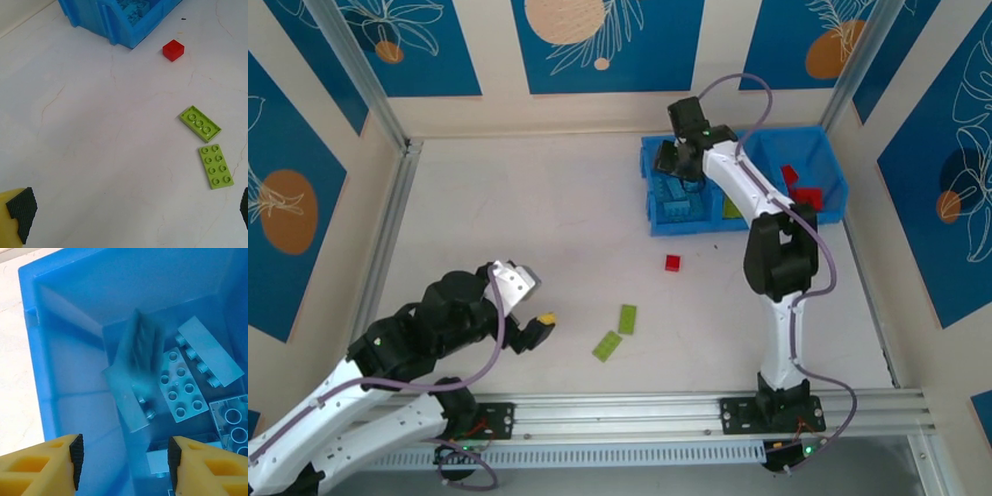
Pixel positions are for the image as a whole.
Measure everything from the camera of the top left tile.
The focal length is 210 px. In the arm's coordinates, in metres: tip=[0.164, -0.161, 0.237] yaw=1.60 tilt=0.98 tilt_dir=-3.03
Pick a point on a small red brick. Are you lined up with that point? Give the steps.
Small red brick: pixel (173, 50)
Going straight down, the gripper lands at: (157, 227)
Error right in the image ≈ 0.052 m
Error up in the image ≈ 0.313 m
Image right, in the arm's axes = (cos(yaw), sin(yaw)) = (cos(1.60), sin(1.60)) = (-0.029, 1.000)
Image up, in the arm's axes = (-sin(yaw), cos(yaw)) = (-1.000, -0.029)
Move = error right × image right + error up × image up = 0.052 × (-0.029, 1.000) + 0.313 × (-1.000, -0.029) = (-0.315, 0.043) m
Goal = tip + move = (0.164, -0.161) + (-0.315, 0.043) = (-0.151, -0.118) m
Length of the move = √((-0.315)² + 0.043²) = 0.318 m
Lined up (within 0.02 m)? 0.318 ≥ 0.02, so no
